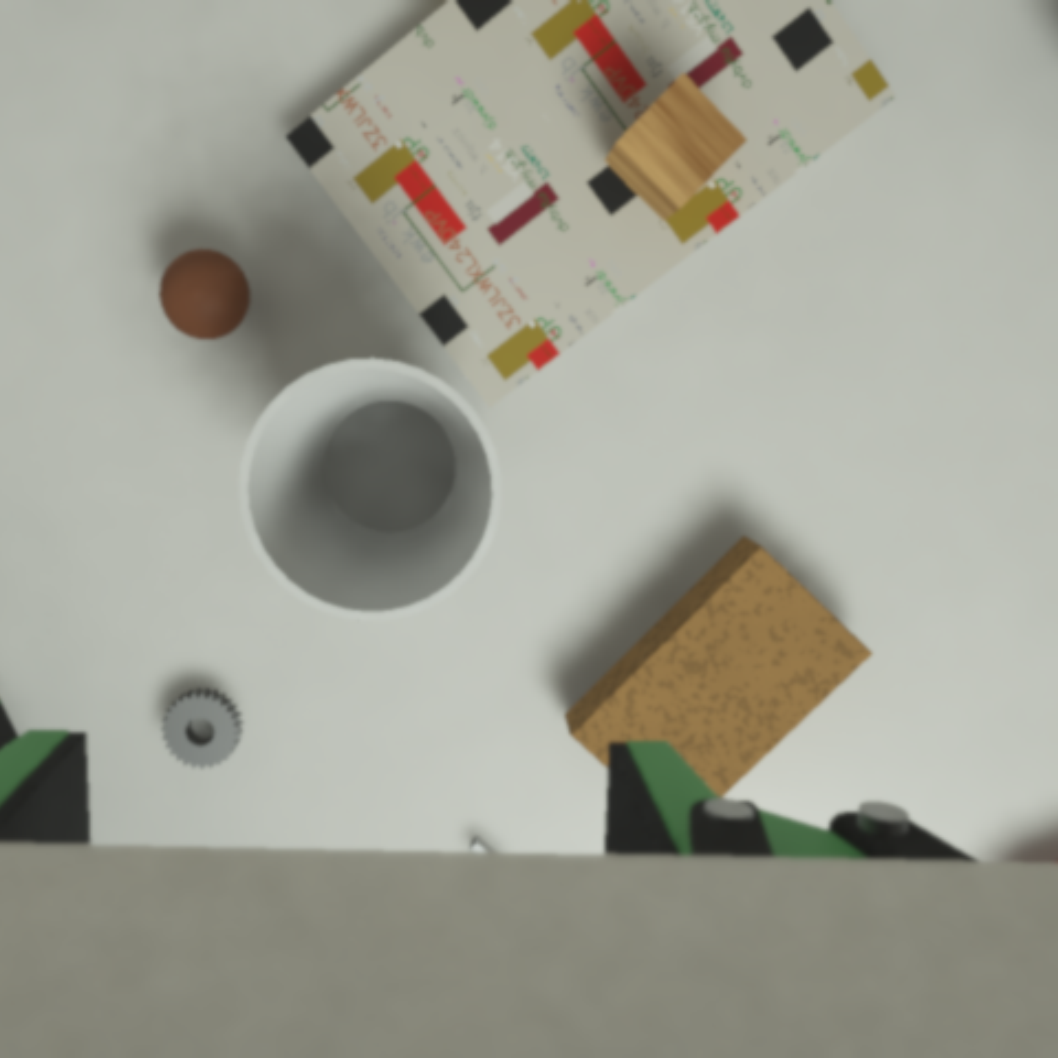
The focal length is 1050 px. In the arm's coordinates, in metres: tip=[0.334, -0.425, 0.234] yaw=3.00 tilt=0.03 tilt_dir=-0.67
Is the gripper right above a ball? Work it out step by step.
Ball: pixel (203, 294)
Going straight down, the gripper lands at: (430, 499)
Error right in the image ≈ -0.083 m
Error up in the image ≈ 0.077 m
Image right, in the arm's axes = (cos(yaw), sin(yaw)) = (cos(3.00), sin(3.00)) = (-0.990, 0.141)
Image up, in the arm's axes = (-sin(yaw), cos(yaw)) = (-0.141, -0.990)
Move = error right × image right + error up × image up = -0.083 × (-0.990, 0.141) + 0.077 × (-0.141, -0.990) = (0.071, -0.088) m
Target = tip + move = (0.334, -0.425) + (0.071, -0.088) = (0.405, -0.513) m
Length of the move = √(0.071² + (-0.088)²) = 0.113 m
Lined up (within 0.02 m)? 0.113 ≥ 0.02, so no
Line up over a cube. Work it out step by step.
Cube: pixel (675, 148)
Going straight down, the gripper lands at: (430, 499)
Error right in the image ≈ 0.084 m
Error up in the image ≈ 0.128 m
Image right, in the arm's axes = (cos(yaw), sin(yaw)) = (cos(3.00), sin(3.00)) = (-0.990, 0.141)
Image up, in the arm's axes = (-sin(yaw), cos(yaw)) = (-0.141, -0.990)
Move = error right × image right + error up × image up = 0.084 × (-0.990, 0.141) + 0.128 × (-0.141, -0.990) = (-0.101, -0.115) m
Target = tip + move = (0.334, -0.425) + (-0.101, -0.115) = (0.233, -0.540) m
Length of the move = √((-0.101)² + (-0.115)²) = 0.153 m
Lined up to begin with (within 0.02 m)? 0.153 ≥ 0.02, so no
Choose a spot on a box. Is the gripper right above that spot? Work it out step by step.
Box: pixel (724, 671)
Going straight down, the gripper lands at: (430, 499)
Error right in the image ≈ 0.116 m
Error up in the image ≈ -0.062 m
Image right, in the arm's axes = (cos(yaw), sin(yaw)) = (cos(3.00), sin(3.00)) = (-0.990, 0.141)
Image up, in the arm's axes = (-sin(yaw), cos(yaw)) = (-0.141, -0.990)
Move = error right × image right + error up × image up = 0.116 × (-0.990, 0.141) + (-0.062) × (-0.141, -0.990) = (-0.106, 0.078) m
Target = tip + move = (0.334, -0.425) + (-0.106, 0.078) = (0.228, -0.347) m
Length of the move = √((-0.106)² + 0.078²) = 0.132 m
Lined up (within 0.02 m)? 0.132 ≥ 0.02, so no
